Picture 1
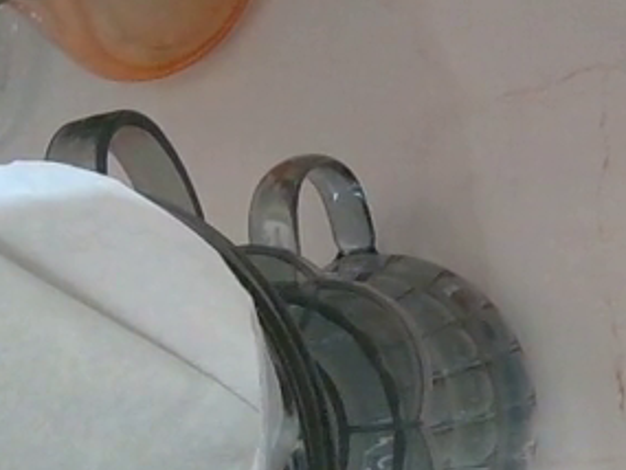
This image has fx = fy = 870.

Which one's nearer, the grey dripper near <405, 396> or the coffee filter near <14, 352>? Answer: The coffee filter
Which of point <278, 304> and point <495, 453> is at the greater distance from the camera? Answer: Point <495, 453>
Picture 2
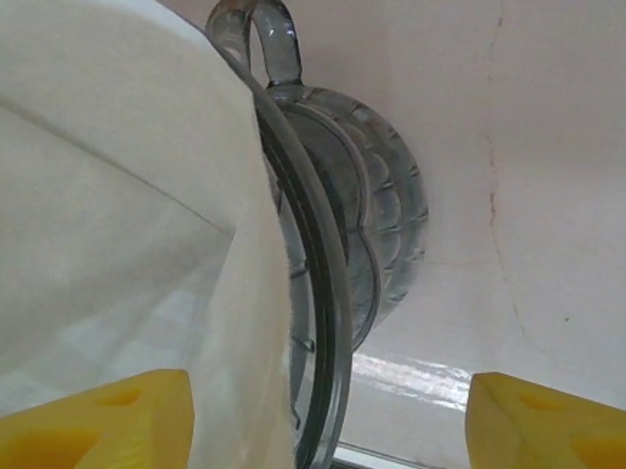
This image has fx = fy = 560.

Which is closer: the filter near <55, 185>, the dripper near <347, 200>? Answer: The filter
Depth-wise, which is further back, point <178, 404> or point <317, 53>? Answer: Point <317, 53>
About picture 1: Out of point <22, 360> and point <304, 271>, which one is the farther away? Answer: Point <304, 271>
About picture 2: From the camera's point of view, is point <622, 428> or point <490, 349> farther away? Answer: Point <490, 349>
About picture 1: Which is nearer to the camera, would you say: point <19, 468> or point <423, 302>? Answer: Point <19, 468>
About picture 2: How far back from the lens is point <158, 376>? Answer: 89 millimeters
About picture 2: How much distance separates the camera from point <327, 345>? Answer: 80 millimeters
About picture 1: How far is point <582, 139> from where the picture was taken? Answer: 292 millimeters
